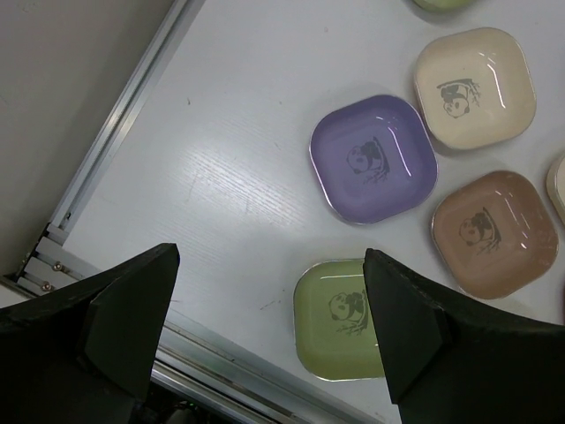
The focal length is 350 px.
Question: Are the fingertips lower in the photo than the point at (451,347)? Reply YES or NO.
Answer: NO

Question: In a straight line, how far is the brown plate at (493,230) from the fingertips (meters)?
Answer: 0.414

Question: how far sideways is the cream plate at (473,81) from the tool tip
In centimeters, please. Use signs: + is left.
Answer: -25.7

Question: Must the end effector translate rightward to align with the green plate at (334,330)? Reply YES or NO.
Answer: YES

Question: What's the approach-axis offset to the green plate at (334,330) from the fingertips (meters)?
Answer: 0.084

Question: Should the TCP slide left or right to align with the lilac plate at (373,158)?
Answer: right

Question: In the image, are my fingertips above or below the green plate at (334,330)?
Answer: above

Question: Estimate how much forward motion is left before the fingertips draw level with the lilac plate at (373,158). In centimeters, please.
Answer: 26.0

